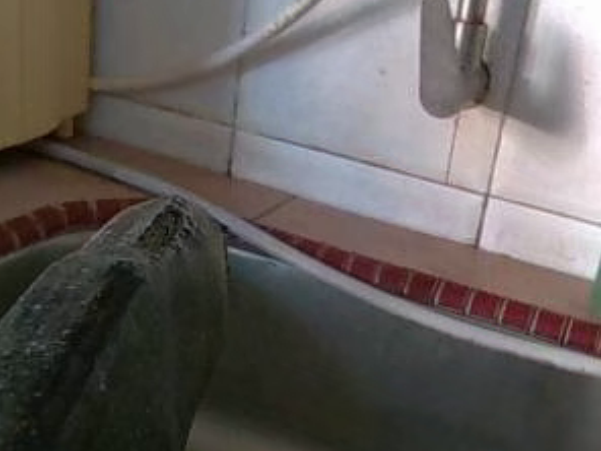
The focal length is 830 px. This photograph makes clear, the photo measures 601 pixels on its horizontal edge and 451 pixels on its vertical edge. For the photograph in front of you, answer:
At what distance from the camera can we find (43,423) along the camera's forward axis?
64 mm

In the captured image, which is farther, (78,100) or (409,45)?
(78,100)

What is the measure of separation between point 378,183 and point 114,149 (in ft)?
0.666

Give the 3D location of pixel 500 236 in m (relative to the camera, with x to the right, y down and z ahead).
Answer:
(0.134, 0.007, 0.534)

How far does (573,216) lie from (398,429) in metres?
0.175

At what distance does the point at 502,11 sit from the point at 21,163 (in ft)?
1.102

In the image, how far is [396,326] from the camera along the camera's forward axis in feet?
1.553

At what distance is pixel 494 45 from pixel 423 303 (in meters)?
0.169

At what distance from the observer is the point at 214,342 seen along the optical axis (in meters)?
0.099

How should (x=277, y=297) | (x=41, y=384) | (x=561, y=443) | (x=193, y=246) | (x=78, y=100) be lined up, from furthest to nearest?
(x=78, y=100), (x=277, y=297), (x=561, y=443), (x=193, y=246), (x=41, y=384)

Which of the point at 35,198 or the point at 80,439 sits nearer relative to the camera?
the point at 80,439

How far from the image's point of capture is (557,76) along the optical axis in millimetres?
490

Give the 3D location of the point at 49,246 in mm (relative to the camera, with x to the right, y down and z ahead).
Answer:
(-149, 12, 511)

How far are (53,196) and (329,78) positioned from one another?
0.193 meters

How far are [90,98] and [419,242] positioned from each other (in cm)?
28.0

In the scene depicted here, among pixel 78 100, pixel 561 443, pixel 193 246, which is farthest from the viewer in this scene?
pixel 78 100

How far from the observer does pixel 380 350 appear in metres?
0.483

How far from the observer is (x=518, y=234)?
1.734 feet

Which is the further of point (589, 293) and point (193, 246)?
point (589, 293)

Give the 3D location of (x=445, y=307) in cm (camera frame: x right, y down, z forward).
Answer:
(8.4, 4.7, 46.9)

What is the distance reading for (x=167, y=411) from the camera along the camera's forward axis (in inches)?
3.29

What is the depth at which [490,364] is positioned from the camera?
45.3cm

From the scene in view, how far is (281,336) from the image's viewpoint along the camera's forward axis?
1.681 ft
